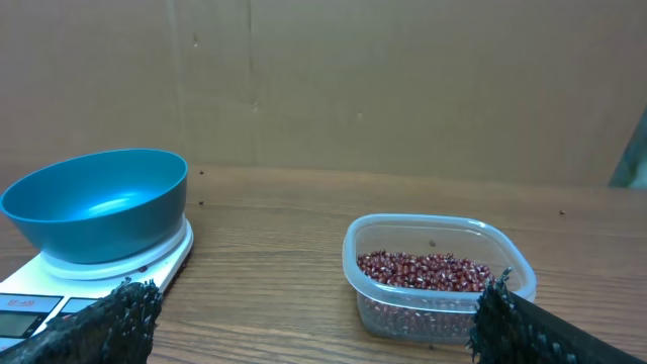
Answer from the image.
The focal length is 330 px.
### Determine whether the white scale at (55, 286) is positioned to the right of the gripper in the frame.
[A] Yes
[B] No
B

### How far across, left or right, is the blue bowl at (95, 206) from the jaws?
[A] left by 27.8 centimeters
[B] right by 27.8 centimeters
A

### How much further along its pointing direction must the tool tip go to reach the level of the white scale?
[A] 8.7 centimeters
[B] 4.5 centimeters
[C] 32.7 centimeters
[D] 16.9 centimeters
D

### Moving forward 17 centimeters along where it's aimed, does the hand stay short of the blue bowl?
[A] Yes
[B] No
A

